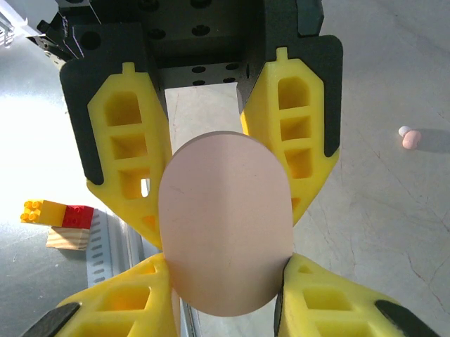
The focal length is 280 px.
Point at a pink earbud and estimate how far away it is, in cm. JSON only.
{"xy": [409, 137], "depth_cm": 29.5}
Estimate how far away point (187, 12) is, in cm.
9.1
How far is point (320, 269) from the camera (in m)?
0.078
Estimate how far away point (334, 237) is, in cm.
29.9
